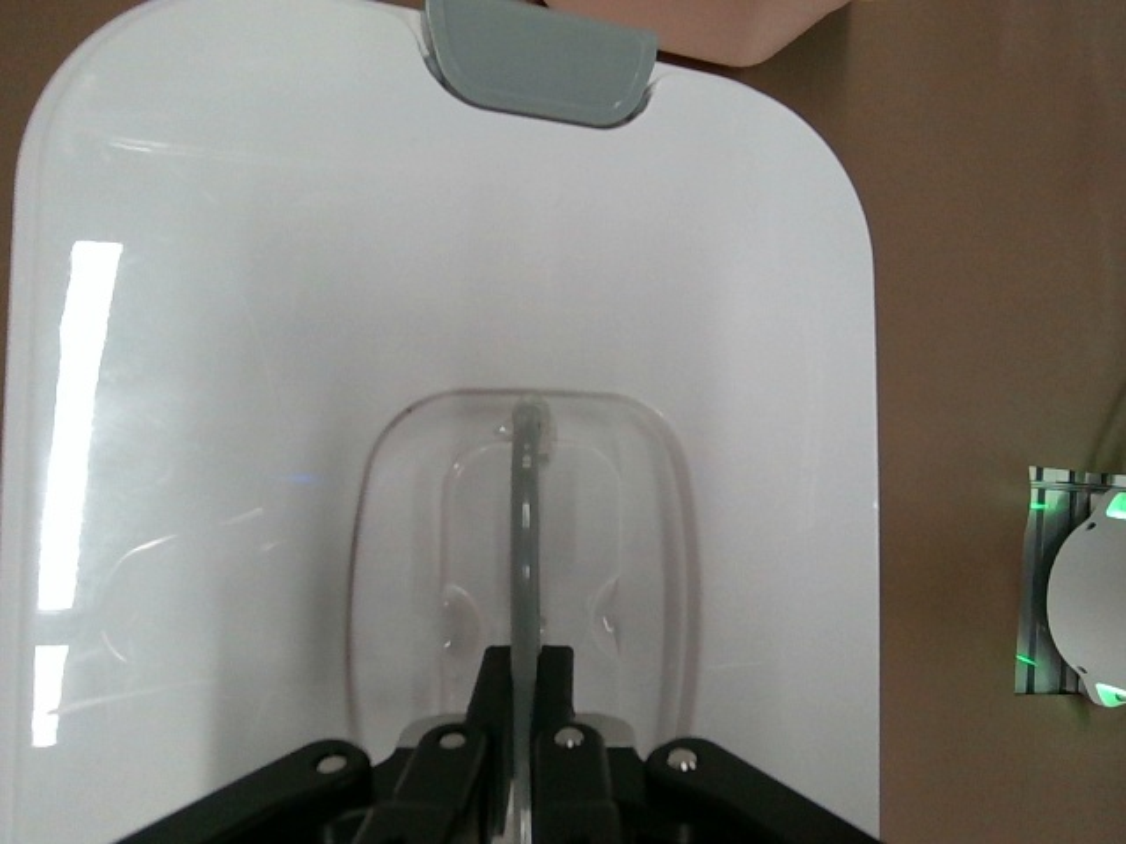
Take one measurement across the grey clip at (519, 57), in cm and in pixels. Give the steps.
Real size: about 6.9 cm
Opposite edges: (425, 41), (650, 80)
Size in pixels = sqrt((650 - 425)^2 + (80 - 41)^2) = 228 px
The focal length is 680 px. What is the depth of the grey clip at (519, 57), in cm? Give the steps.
Depth = focal length * real size / size in pixels = 680 * 6.9 / 228 = 20.6 cm
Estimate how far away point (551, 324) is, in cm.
21.3
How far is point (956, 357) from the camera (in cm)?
55.2
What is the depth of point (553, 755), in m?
0.112
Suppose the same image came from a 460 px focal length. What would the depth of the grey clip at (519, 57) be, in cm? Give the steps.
Depth = focal length * real size / size in pixels = 460 * 6.9 / 228 = 13.9 cm
